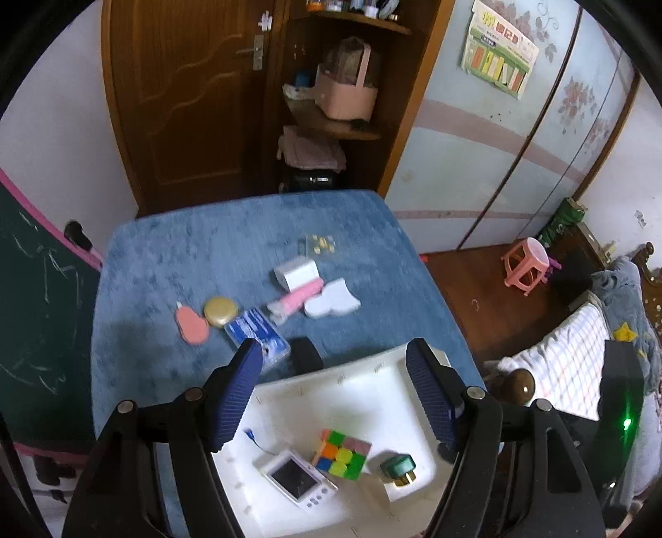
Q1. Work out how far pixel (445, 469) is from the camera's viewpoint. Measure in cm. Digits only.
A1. 26.6

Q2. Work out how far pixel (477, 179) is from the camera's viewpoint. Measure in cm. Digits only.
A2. 98.1

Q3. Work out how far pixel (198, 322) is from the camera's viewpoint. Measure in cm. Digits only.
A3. 33.2

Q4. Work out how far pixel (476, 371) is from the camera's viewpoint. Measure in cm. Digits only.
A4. 36.8

